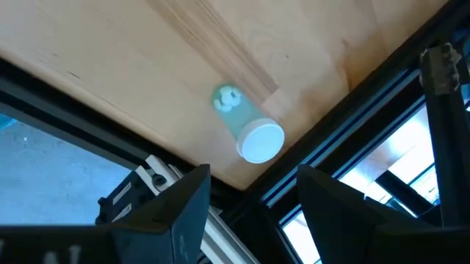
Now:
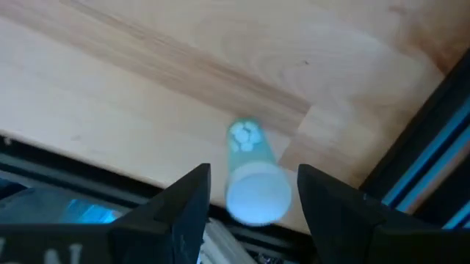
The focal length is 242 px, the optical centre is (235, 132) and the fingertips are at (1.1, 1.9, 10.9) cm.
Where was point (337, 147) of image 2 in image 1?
[281, 123]
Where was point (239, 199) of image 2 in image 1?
[251, 146]
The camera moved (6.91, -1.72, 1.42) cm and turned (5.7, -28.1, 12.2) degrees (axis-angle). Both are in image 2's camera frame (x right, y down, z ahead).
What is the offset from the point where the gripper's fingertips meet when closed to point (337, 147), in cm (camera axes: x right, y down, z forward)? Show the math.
In image 1: (281, 123)
Lens distortion: small
Corrected for the turn = (281, 123) rotated by (-5.7, 28.1, -12.2) degrees = (428, 121)
Disparity in x = 428 − 337 = 91 px
Pixels from centre = 428 − 235 = 193 px
Depth = (focal length × move right − pixels from centre × move ahead) / disparity = (242 × 6.91 − 193 × 1.42) / 91 = (1672.22 − 274.06) / 91 = 1398.16 / 91 = 15.4 cm
Right of the camera = (x − centre x) × depth / focal length = (337 − 235) × 15.4 / 242 = 6.5 cm
Down from the camera = (y − centre y) × depth / focal length = (147 − 132) × 15.4 / 242 = 1.0 cm
From the fingertips = (right, down, depth) − fingertips = (6.5, 1.0, 15.4) − (1.1, 1.9, 10.9) = (5.4, -0.9, 4.5) cm
Between the fingers? no
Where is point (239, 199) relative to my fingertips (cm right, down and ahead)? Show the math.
In image 1: (251, 146)
Lens distortion: small
Corrected for the turn = (251, 146) rotated by (-5.7, 28.1, -12.2) degrees = (392, 157)
Disparity in x = 392 − 239 = 153 px
Pixels from centre = 392 − 235 = 157 px
Depth = (focal length × move right − pixels from centre × move ahead) / disparity = (242 × 6.91 − 157 × 1.42) / 153 = (1672.22 − 222.94) / 153 = 1449.28 / 153 = 9.5 cm
Right of the camera = (x − centre x) × depth / focal length = (239 − 235) × 9.5 / 242 = 0.2 cm
Down from the camera = (y − centre y) × depth / focal length = (199 − 132) × 9.5 / 242 = 2.6 cm
From the fingertips = (right, down, depth) − fingertips = (0.2, 2.6, 9.5) − (1.1, 1.9, 10.9) = (-0.9, 0.7, -1.4) cm
Between the fingers? yes
